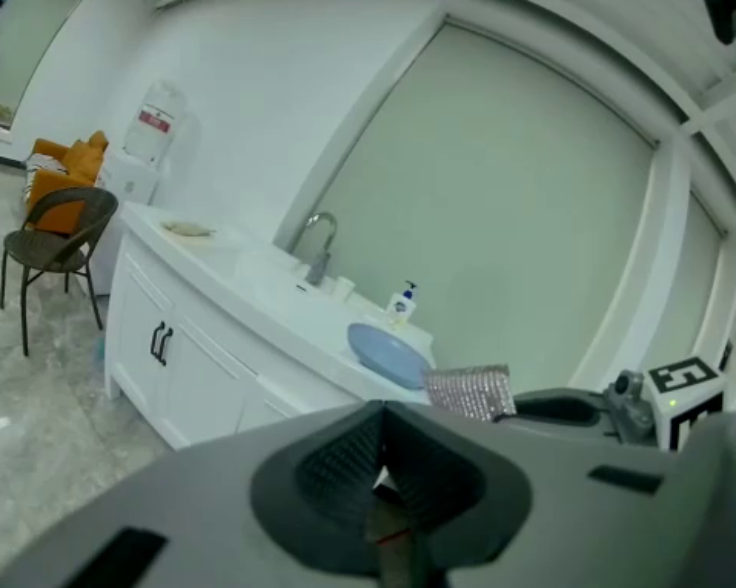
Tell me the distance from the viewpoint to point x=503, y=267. Its depth is about 93.2 centimetres.
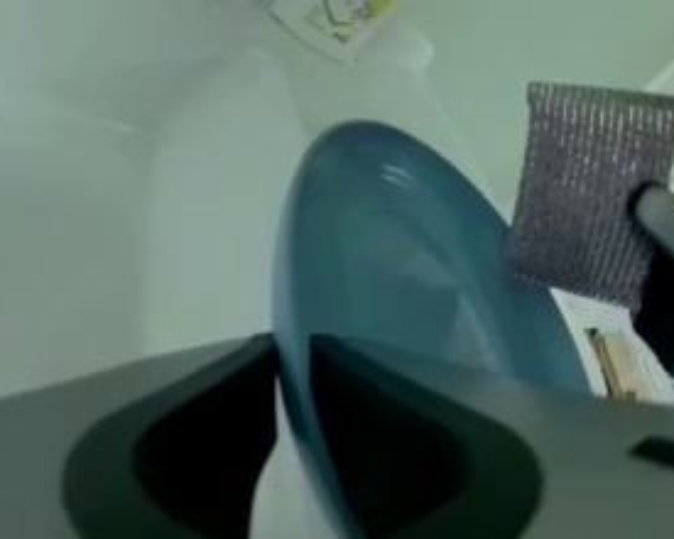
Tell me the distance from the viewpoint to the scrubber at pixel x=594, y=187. Its depth is about 18.2 centimetres.
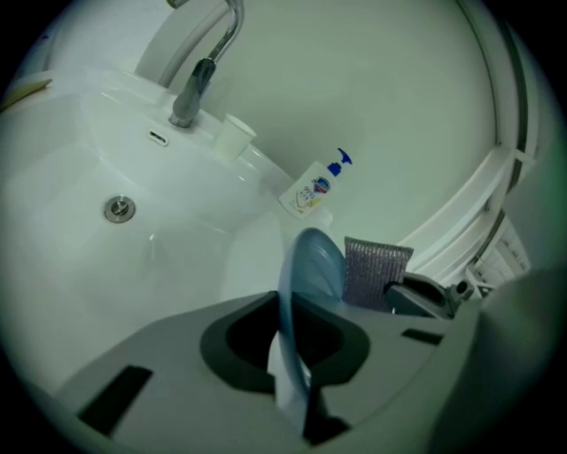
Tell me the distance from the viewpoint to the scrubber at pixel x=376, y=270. Its depth is about 14.0 centimetres.
